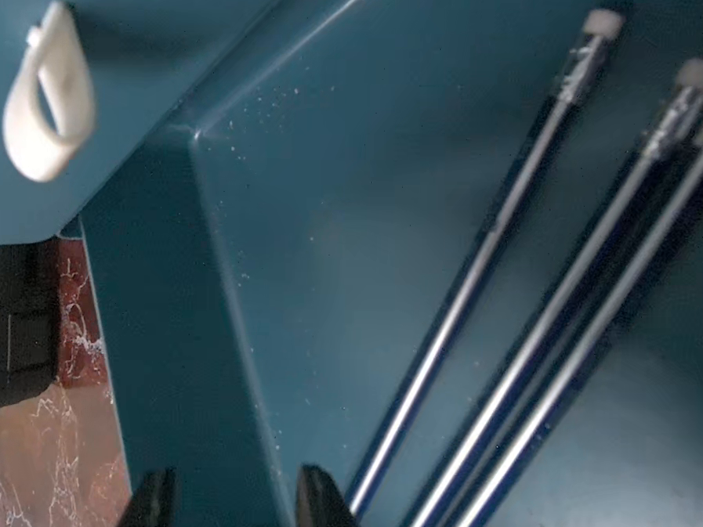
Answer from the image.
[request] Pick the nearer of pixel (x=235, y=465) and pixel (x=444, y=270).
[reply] Pixel (x=444, y=270)
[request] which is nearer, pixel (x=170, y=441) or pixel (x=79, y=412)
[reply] Pixel (x=170, y=441)
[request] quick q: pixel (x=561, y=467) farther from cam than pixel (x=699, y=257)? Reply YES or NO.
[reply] YES
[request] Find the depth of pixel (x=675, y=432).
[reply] 13.6 cm
